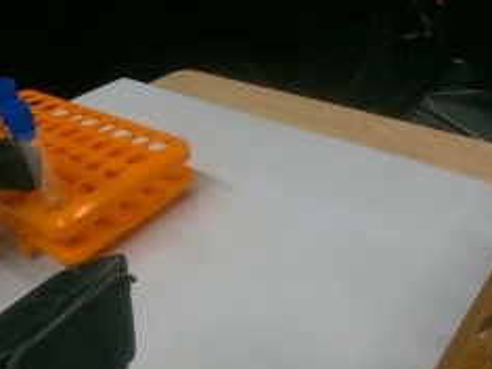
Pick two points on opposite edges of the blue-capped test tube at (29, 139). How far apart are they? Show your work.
Actual span: about 6.9 cm
Opposite edges: (9, 101), (62, 199)
Apparent span = sqrt((62 - 9)^2 + (199 - 101)^2) = 111 px
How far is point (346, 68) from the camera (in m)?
1.532
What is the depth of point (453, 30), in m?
1.873
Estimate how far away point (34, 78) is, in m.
1.083
